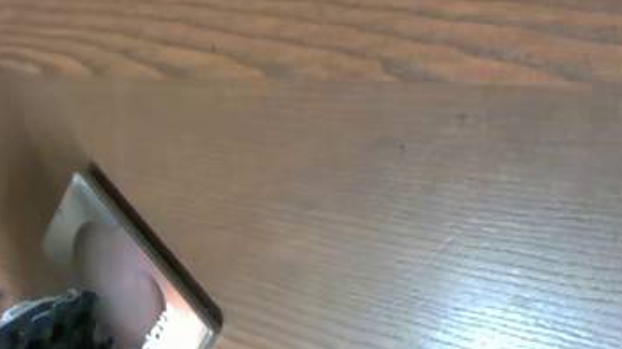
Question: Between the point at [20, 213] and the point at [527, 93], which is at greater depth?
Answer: point at [20, 213]

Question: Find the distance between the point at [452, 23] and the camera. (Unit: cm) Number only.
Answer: 28.8

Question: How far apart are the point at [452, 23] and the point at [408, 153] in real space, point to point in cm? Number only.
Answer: 7.2

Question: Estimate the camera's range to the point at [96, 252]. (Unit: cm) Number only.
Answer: 43.9

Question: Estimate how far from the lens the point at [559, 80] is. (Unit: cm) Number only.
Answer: 26.3

